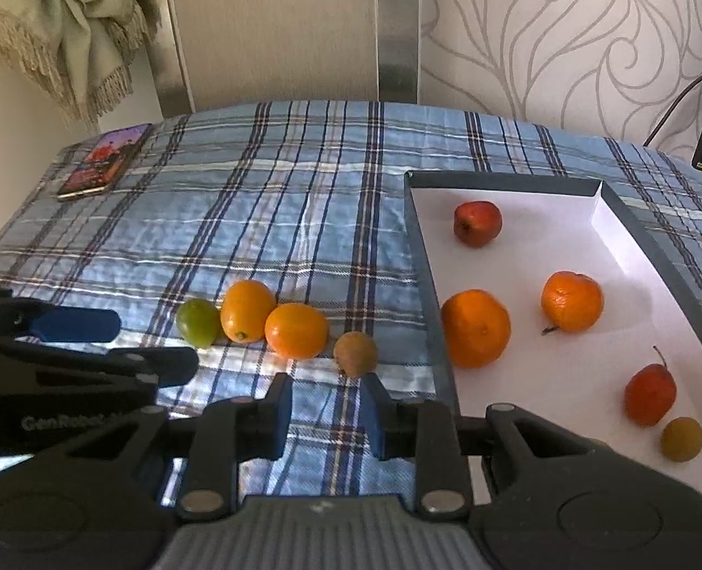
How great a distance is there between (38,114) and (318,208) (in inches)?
19.34

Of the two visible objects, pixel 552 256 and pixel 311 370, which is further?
pixel 552 256

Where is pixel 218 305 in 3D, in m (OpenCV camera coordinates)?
(-0.085, 0.013, 0.256)

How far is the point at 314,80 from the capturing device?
51.6cm

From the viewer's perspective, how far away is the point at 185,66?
1.680 ft

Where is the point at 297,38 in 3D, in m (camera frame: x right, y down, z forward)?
(-0.067, -0.328, 0.475)

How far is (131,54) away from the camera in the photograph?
468 mm

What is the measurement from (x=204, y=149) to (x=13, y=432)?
1.296ft

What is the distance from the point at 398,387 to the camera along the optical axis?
0.694 ft

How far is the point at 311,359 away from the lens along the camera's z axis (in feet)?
0.740

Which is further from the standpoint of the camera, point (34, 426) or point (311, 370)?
point (311, 370)

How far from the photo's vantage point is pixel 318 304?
25.4 centimetres

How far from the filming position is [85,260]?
294mm

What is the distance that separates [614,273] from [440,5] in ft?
1.391

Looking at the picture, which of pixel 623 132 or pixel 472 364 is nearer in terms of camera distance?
pixel 472 364

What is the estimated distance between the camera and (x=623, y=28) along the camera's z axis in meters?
0.412

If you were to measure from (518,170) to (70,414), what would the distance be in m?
0.404

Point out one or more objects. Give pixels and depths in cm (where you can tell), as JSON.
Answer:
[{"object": "grey box", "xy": [420, 252]}, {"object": "lit phone", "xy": [103, 162], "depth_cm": 41.0}]
